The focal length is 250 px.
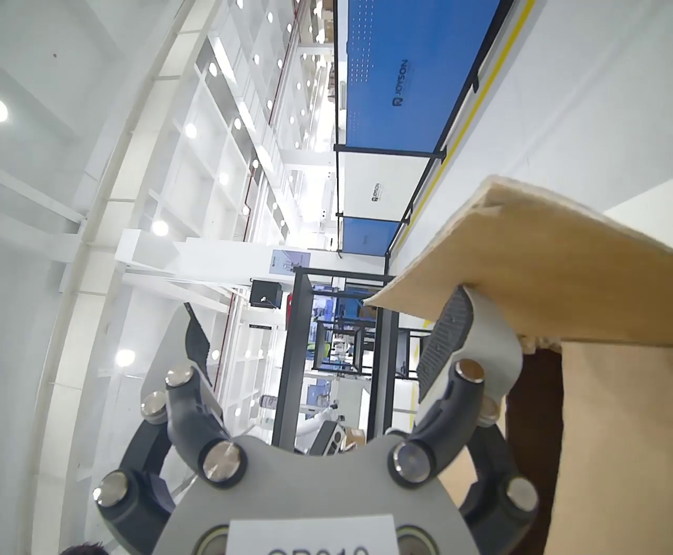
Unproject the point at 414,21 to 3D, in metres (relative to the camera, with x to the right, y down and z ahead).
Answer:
(0.564, -1.652, 1.573)

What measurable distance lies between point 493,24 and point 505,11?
0.097 m

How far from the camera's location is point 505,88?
1639mm

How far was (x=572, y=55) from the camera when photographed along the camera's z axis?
1023 mm

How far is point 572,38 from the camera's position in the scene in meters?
1.015

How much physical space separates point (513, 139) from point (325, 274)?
1.588 m

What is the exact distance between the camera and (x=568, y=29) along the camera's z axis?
103.5 centimetres

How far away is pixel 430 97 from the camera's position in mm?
2087

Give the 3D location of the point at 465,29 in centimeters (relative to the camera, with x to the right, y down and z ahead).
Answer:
(91.4, -161.9, 157.2)

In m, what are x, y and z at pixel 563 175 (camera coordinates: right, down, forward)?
(1.071, -0.434, 1.094)

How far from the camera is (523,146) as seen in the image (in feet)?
4.645

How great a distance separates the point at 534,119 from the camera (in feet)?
4.318

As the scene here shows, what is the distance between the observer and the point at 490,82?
72.00 inches

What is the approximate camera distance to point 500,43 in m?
1.671
